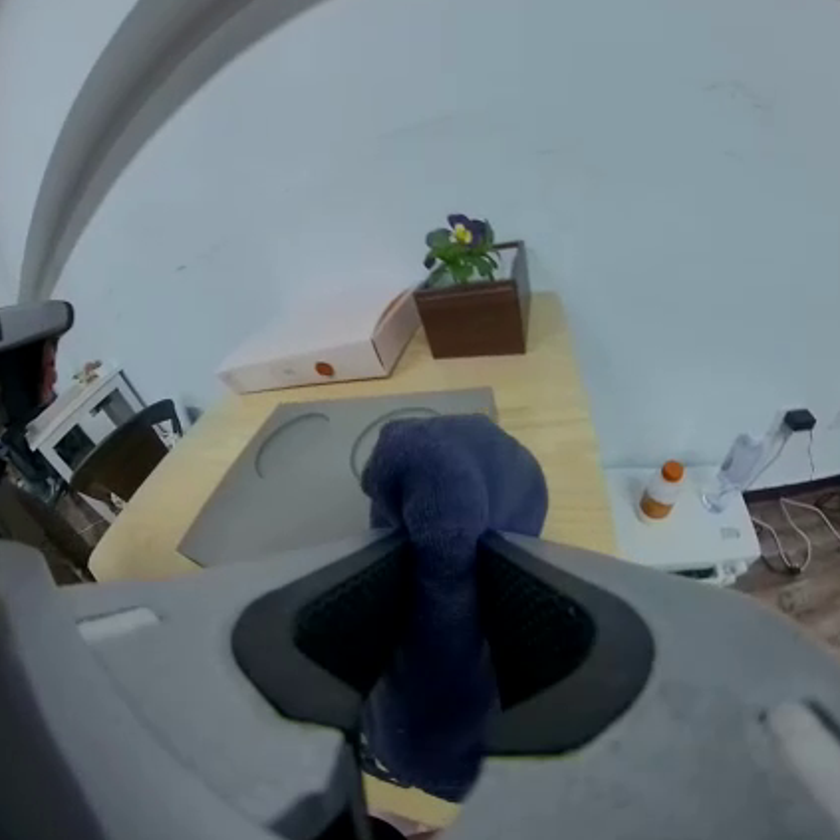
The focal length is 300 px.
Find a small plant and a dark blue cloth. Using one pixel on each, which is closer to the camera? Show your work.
Small plant: pixel (463, 251), depth ≈ 33.6 cm
Dark blue cloth: pixel (445, 481), depth ≈ 9.8 cm
Compare the depths: 9.8 < 33.6
Closer: dark blue cloth
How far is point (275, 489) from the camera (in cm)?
21.4
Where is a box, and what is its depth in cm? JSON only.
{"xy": [348, 336], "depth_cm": 37.4}
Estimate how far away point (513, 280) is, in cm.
32.0
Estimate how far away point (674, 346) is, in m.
0.51
